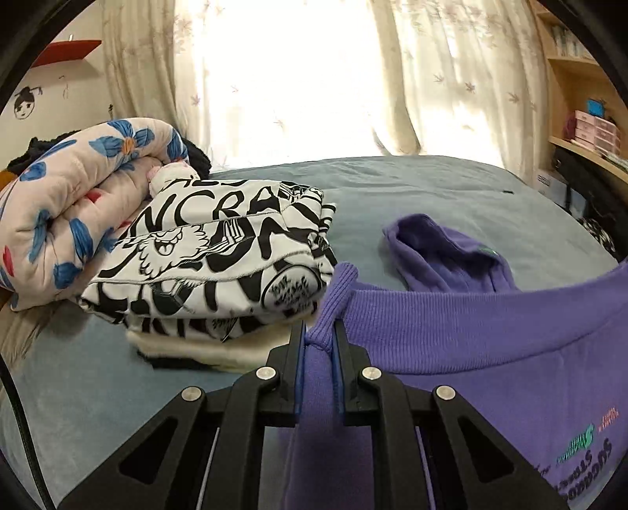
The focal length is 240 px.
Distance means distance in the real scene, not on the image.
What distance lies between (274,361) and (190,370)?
10.01 inches

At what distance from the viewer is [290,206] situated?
30.3cm

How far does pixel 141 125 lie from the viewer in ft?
1.434

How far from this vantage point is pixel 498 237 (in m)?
0.406

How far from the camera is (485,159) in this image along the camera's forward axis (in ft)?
2.928

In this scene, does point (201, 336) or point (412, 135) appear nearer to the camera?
point (201, 336)

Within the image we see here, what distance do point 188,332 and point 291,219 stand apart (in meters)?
0.173

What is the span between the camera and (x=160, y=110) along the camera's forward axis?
0.832 metres

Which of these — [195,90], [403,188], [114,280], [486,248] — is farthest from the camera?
[195,90]

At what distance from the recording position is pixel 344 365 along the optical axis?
8.3cm

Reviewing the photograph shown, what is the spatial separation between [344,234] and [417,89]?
0.861 metres

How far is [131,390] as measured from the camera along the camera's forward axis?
0.230m

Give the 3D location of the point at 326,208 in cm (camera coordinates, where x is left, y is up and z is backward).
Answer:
(-2.0, 8.4, -34.4)

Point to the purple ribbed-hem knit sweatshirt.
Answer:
(491, 345)

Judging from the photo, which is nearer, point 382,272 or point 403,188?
point 382,272

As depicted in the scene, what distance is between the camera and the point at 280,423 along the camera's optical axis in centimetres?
6.4

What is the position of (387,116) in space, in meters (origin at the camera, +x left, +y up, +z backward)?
(-0.321, 0.635, -0.844)

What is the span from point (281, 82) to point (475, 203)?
0.873 metres
